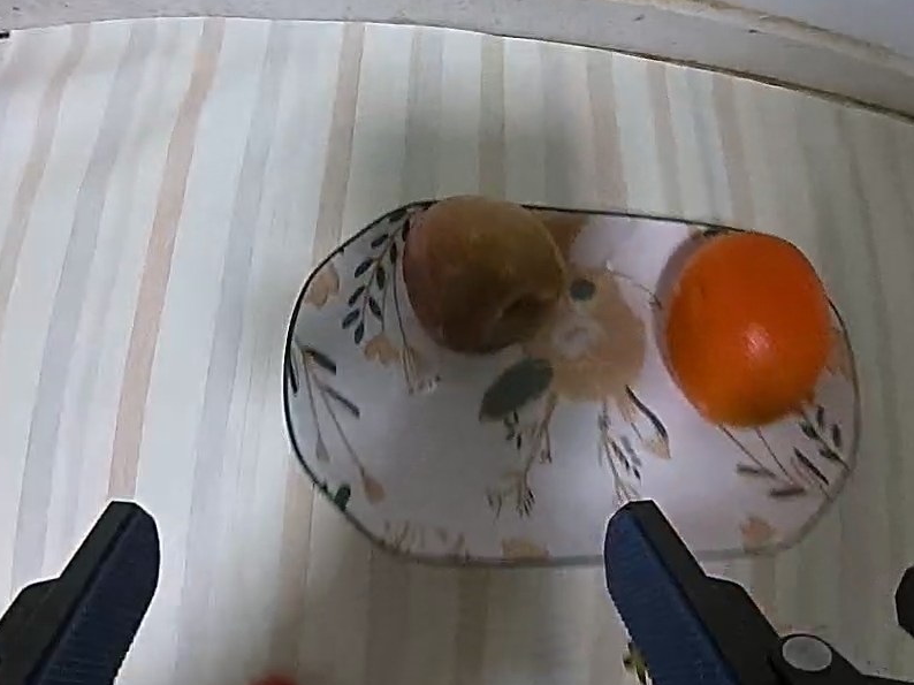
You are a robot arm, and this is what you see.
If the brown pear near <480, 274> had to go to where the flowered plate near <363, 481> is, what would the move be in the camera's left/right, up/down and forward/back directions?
45 mm to the left, then 84 mm down, then 21 mm forward
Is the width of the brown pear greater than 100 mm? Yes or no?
No
